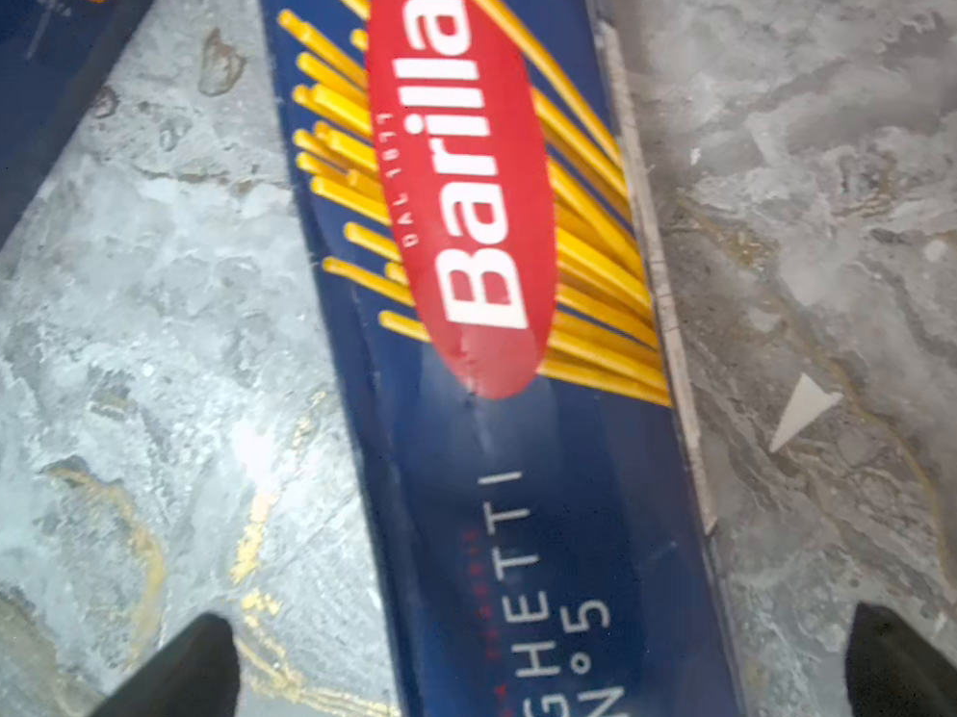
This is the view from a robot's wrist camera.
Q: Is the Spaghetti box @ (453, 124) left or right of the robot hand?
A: left
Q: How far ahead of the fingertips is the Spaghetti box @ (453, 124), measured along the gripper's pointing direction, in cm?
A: 5
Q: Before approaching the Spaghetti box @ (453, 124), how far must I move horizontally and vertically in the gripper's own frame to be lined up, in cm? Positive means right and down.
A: [-1, -6]
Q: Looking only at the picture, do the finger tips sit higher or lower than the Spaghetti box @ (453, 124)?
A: lower
